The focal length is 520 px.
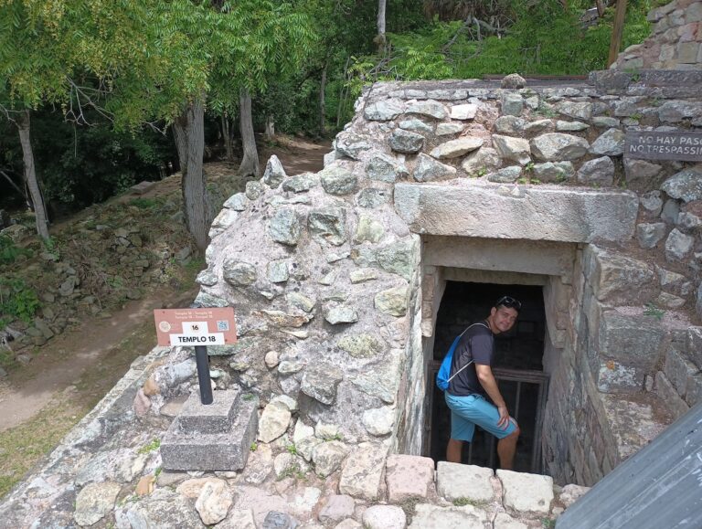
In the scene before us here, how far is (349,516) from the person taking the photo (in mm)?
2326

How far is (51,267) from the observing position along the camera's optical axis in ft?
26.9

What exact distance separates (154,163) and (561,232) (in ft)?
39.3

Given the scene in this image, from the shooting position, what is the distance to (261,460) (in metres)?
2.65

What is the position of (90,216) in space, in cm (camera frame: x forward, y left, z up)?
(998, 497, 92)

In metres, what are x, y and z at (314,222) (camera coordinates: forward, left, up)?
(3.44, 0.24, 0.28)

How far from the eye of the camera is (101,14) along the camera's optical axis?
4.71 m

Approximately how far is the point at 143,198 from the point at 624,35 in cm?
983

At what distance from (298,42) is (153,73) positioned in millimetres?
2753

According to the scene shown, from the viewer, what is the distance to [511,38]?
396 inches

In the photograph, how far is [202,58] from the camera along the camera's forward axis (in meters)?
6.67

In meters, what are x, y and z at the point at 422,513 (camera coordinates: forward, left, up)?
(2.31, -0.32, -1.10)

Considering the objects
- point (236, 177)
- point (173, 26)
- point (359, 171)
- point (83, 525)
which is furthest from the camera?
point (236, 177)

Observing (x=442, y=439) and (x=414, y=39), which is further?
(x=414, y=39)

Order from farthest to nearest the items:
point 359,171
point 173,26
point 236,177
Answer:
point 236,177, point 173,26, point 359,171

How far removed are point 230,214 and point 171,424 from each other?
5.12ft

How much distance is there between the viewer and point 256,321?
3.19 m

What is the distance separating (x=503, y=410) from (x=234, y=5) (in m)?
6.47

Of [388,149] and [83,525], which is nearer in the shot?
[83,525]

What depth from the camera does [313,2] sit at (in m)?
9.34

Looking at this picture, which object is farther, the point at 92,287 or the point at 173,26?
the point at 92,287

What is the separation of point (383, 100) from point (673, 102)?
214 centimetres

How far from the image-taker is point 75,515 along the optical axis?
2436 millimetres
